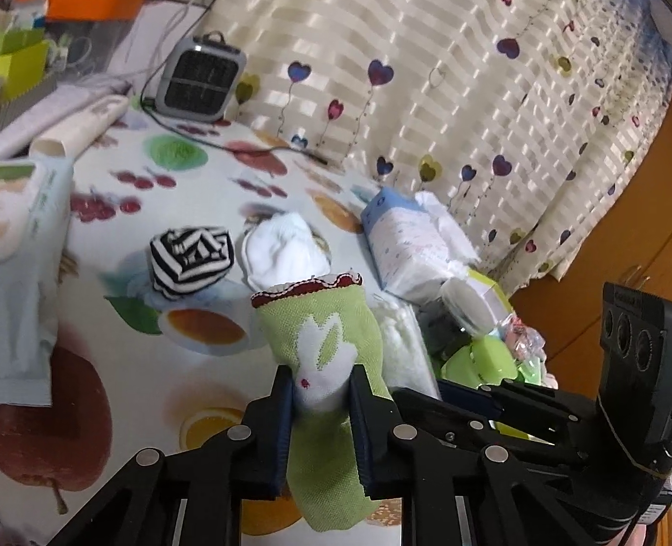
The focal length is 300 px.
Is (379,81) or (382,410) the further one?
(379,81)

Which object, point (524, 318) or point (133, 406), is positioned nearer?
point (133, 406)

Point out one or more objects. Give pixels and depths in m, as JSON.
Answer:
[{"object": "green sock", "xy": [324, 325], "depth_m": 0.109}, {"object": "rolled black-and-white striped sock", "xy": [190, 259], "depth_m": 0.179}, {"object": "tissue pack", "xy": [412, 241], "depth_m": 0.306}, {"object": "small grey heater", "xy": [201, 77], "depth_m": 0.346}, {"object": "fruit-print tablecloth", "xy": [132, 394], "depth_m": 0.123}]

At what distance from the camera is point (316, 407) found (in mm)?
103

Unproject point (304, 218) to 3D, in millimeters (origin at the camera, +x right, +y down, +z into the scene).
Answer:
(-36, -62, 342)

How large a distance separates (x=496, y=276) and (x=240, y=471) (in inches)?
48.24

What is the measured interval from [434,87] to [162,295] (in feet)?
2.272

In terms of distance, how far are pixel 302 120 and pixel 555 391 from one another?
2.068ft

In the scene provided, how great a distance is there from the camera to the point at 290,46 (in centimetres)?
46.9

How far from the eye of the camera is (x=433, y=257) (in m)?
0.297

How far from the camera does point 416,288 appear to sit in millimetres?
316

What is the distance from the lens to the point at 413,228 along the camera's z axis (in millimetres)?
321

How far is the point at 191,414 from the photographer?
5.33 inches

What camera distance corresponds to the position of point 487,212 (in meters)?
0.885

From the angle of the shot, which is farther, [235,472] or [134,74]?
[134,74]

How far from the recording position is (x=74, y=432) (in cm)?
9.0

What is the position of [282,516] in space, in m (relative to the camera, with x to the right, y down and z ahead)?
(-0.026, 0.126, 0.119)

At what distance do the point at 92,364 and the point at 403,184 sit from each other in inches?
30.77
